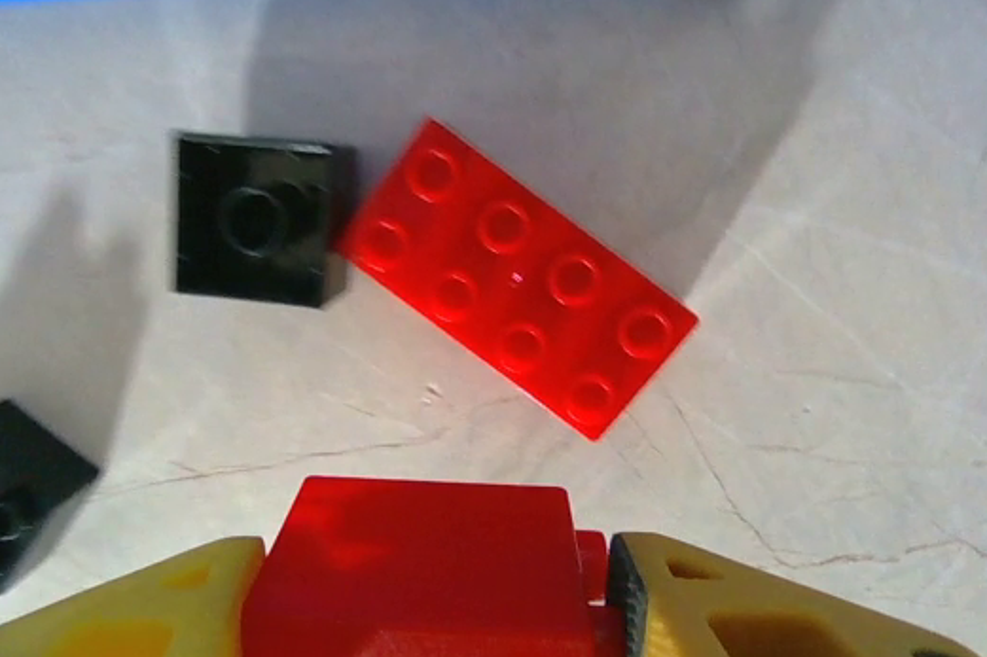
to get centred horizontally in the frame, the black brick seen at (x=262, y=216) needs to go right.
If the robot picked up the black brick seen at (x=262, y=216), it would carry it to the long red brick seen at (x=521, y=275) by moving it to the right in the frame.
